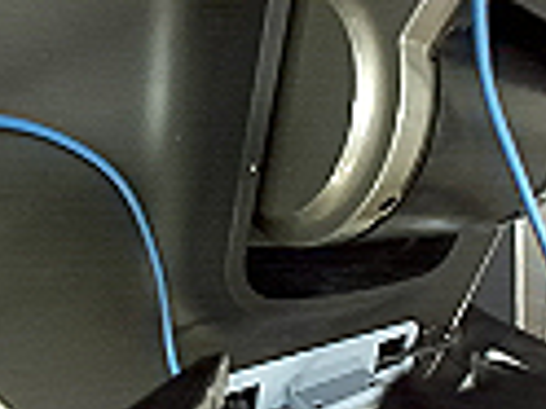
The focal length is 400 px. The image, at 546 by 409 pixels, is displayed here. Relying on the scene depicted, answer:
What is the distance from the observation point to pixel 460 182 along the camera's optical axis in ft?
0.566

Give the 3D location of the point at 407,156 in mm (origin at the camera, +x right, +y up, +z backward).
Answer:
(49, 18, -145)

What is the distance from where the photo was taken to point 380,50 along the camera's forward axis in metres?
0.140

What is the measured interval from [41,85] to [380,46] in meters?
0.128

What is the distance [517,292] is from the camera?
4.448 ft

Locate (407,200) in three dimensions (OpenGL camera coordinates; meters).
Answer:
(0.055, 0.002, -0.161)

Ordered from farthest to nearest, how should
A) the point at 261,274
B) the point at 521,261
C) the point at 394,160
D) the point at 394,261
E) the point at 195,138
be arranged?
the point at 521,261 > the point at 394,261 > the point at 261,274 > the point at 195,138 > the point at 394,160

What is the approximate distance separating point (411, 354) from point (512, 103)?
0.237 meters

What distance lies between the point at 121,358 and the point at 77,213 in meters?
0.078

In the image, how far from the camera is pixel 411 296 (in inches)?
13.00

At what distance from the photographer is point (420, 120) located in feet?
0.467

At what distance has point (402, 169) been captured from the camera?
14.7 cm

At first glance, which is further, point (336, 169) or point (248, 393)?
point (248, 393)

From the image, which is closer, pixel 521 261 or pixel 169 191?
pixel 169 191

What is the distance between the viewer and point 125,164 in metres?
0.177

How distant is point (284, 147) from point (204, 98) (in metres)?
0.043

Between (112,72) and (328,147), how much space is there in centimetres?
9.6

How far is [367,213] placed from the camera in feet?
0.511

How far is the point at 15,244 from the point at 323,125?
131mm

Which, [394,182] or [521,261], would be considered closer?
[394,182]

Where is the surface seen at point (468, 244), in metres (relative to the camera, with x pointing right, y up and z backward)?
(0.179, -0.036, -0.360)

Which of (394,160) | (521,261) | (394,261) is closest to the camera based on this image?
(394,160)

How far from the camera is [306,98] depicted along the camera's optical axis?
16.2 cm
